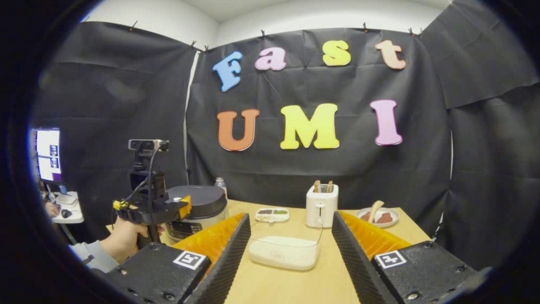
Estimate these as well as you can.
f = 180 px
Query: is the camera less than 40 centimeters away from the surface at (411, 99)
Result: no
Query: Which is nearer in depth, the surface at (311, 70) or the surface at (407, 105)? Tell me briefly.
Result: Should be the surface at (407, 105).
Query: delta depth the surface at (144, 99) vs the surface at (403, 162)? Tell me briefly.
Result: 29.8 centimeters, approximately.
